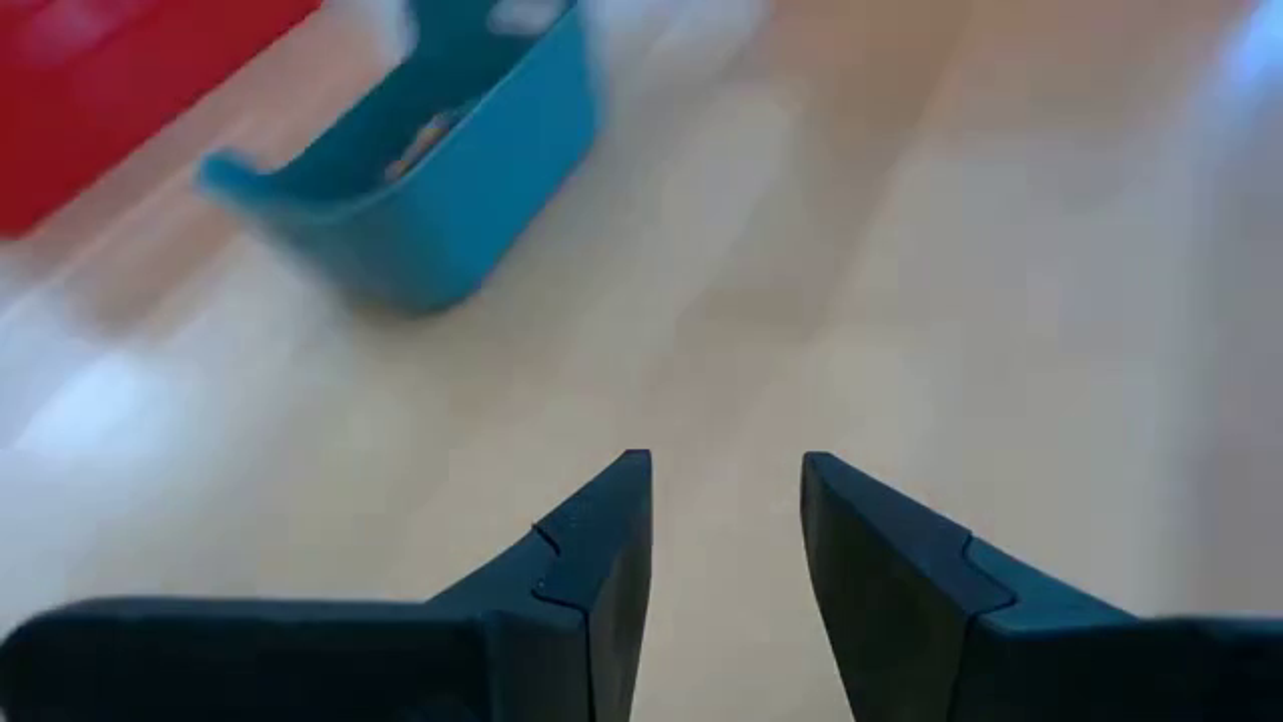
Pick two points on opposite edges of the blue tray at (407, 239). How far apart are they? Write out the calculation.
Real size ≈ 13.6 cm
Opposite edges: (301, 253), (584, 39)
Size in pixels = √((584 − 301)² + (253 − 39)²) = 355 px
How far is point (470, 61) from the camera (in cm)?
30.7
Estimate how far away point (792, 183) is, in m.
0.253
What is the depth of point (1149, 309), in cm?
19.0
